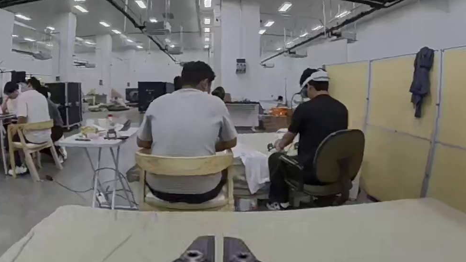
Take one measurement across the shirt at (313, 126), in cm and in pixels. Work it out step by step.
Actual size ~ 41.4 cm
Opposite edges: (298, 144), (337, 100)
Apparent size = sqrt((337 - 298)**2 + (144 - 100)**2) = 59 px
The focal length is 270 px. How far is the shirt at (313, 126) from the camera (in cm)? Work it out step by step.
Distance from the camera = focal length * actual size / apparent size = 270 * 41.4 / 59 = 189.5 cm
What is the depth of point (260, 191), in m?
2.252
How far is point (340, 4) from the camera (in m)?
7.499
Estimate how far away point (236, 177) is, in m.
2.193
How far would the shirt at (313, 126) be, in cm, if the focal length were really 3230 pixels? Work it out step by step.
Distance from the camera = focal length * actual size / apparent size = 3230 * 41.4 / 59 = 2266.5 cm
